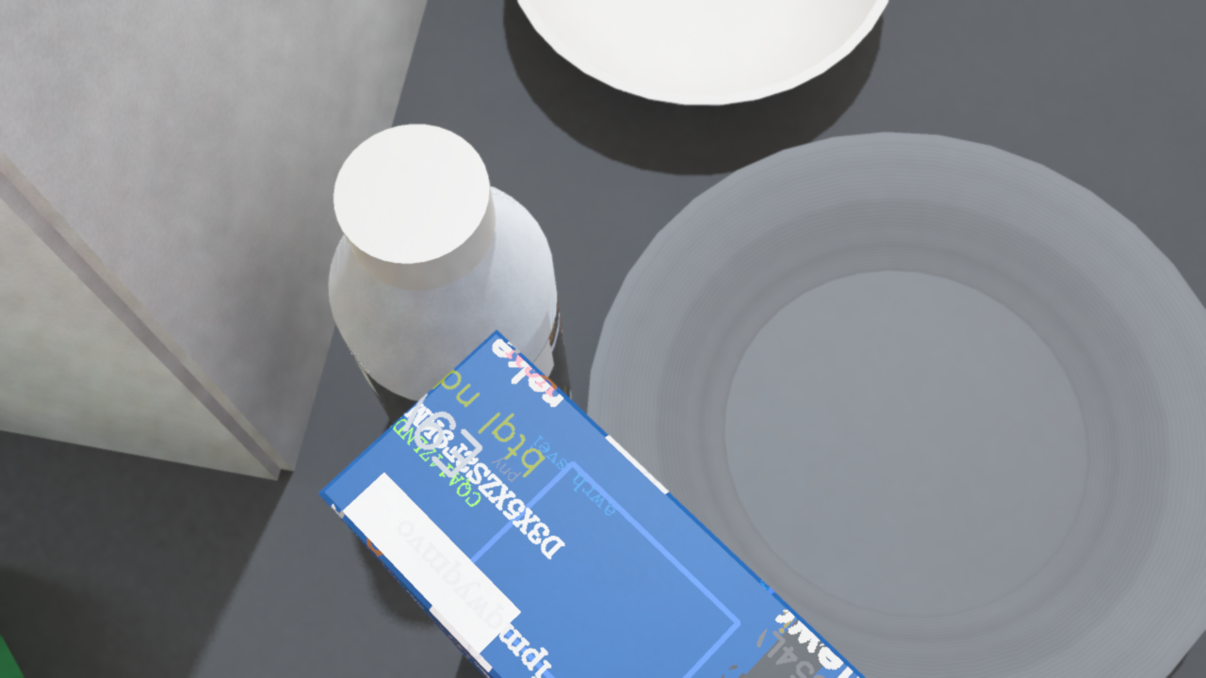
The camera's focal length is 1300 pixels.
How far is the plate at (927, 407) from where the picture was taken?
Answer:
14.5 inches
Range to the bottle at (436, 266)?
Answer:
9.8 inches
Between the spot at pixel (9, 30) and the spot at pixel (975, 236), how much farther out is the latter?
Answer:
7.3 inches
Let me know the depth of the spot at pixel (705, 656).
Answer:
7.1 inches
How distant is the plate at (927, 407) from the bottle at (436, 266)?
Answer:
6.9 inches
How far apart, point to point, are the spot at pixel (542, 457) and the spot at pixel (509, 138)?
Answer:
9.1 inches
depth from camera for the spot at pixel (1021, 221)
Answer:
14.9 inches
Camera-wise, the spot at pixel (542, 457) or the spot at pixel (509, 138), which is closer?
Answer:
the spot at pixel (542, 457)
